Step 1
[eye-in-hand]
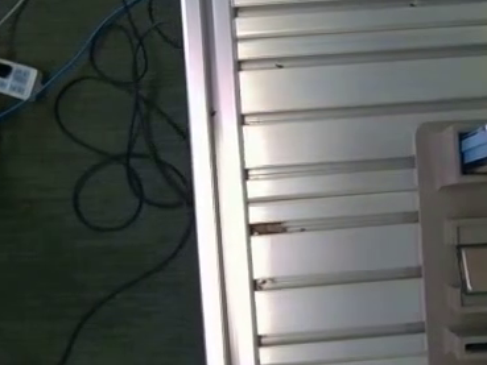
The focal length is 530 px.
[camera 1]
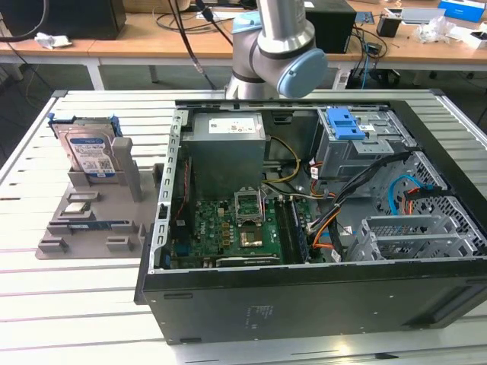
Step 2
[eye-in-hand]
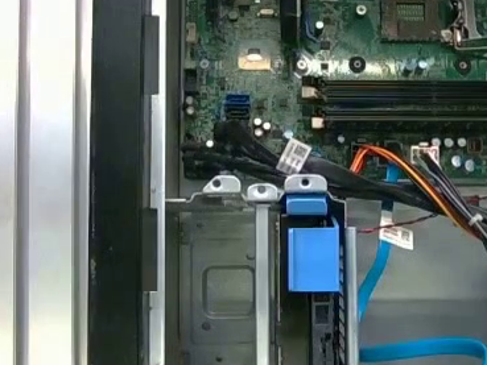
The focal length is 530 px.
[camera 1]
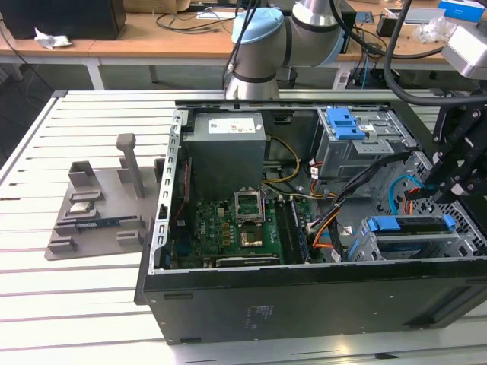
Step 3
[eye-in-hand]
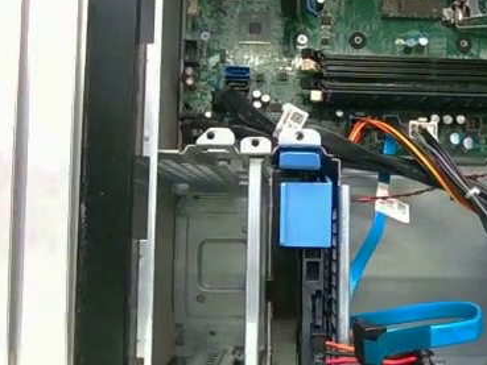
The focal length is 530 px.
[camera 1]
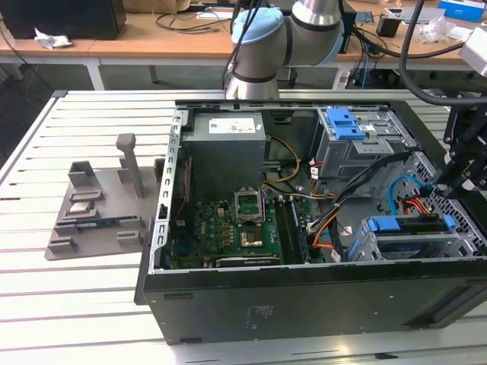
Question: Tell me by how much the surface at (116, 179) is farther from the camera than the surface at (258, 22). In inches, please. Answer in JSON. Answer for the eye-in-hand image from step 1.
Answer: {"estimate_in": 34.1}

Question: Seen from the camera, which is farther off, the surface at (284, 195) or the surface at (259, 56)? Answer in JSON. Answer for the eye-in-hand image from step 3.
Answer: {"estimate": "surface at (259, 56)"}

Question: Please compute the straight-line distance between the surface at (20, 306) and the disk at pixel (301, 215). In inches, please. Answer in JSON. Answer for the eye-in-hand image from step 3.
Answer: {"estimate_in": 10.0}

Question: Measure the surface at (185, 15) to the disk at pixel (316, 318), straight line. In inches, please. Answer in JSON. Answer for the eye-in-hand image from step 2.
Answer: {"estimate_in": 9.5}

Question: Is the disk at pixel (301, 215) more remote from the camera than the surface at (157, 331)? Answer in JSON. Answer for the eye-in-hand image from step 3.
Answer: {"estimate": false}

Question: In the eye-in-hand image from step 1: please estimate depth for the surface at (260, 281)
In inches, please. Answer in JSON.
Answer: {"estimate_in": 14.9}

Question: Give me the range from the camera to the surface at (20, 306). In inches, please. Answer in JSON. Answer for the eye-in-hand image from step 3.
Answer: {"estimate_in": 14.9}

